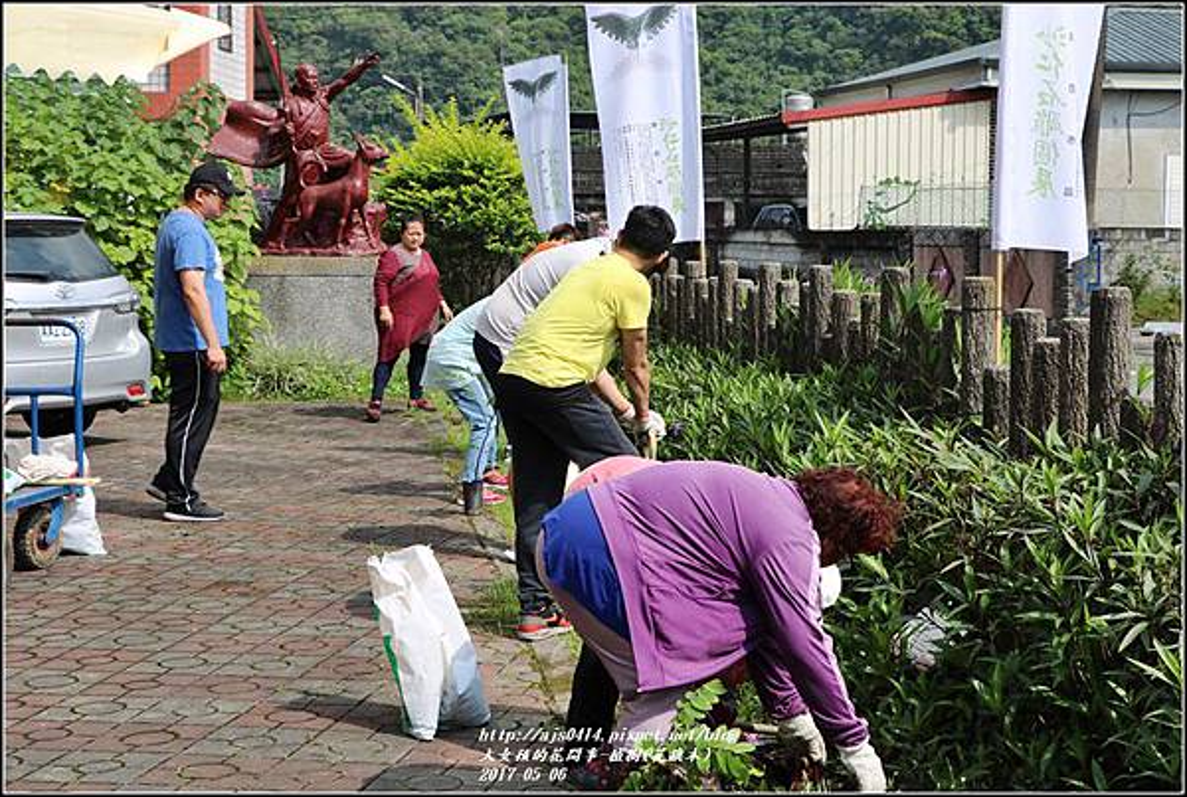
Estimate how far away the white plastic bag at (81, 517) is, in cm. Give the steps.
Endpoints: (85, 488), (99, 556)
Real size ≈ 34.2 cm
Apparent size = √((99 − 85)² + (556 − 488)²) = 69 px
Focal length ≈ 2850 px
Depth = focal length × real size / apparent size = 2850 × 34.2 / 69 = 1412.6 cm
